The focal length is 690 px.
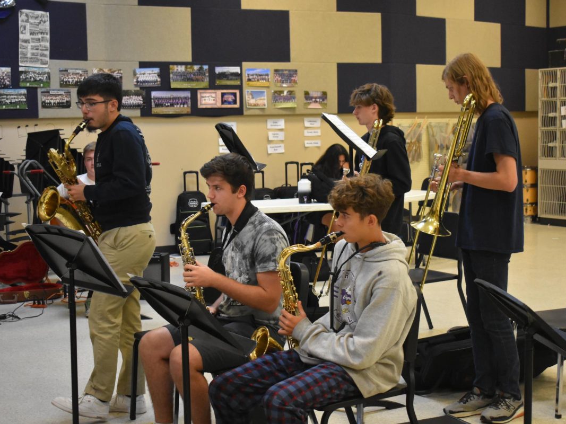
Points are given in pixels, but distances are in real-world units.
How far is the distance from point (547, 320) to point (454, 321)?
1519mm

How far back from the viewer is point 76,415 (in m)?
3.03

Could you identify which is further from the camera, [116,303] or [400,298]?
[116,303]

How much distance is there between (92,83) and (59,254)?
3.06 ft

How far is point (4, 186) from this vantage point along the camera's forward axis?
7258mm

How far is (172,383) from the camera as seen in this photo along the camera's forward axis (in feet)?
9.92

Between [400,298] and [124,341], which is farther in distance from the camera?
[124,341]

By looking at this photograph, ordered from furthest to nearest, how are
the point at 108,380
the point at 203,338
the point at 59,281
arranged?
the point at 59,281, the point at 108,380, the point at 203,338

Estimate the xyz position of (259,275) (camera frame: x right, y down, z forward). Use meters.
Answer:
(-0.10, 0.27, 2.91)

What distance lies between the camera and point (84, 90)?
3.44m

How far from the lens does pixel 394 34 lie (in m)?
9.49

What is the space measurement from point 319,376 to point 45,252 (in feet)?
4.51

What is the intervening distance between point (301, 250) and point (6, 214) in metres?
4.61

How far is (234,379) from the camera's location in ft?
8.70

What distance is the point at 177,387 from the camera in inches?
113

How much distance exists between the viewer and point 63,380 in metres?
4.14

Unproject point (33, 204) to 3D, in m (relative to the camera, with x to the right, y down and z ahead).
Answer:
(-2.54, -0.08, 7.06)

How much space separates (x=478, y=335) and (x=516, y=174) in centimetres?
82

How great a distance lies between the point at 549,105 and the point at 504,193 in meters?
7.74

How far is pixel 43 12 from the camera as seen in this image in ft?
25.3

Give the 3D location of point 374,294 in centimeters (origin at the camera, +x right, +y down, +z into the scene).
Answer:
(33, 30, 248)

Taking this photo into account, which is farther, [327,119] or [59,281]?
[59,281]

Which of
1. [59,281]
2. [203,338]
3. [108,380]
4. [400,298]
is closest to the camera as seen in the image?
[400,298]
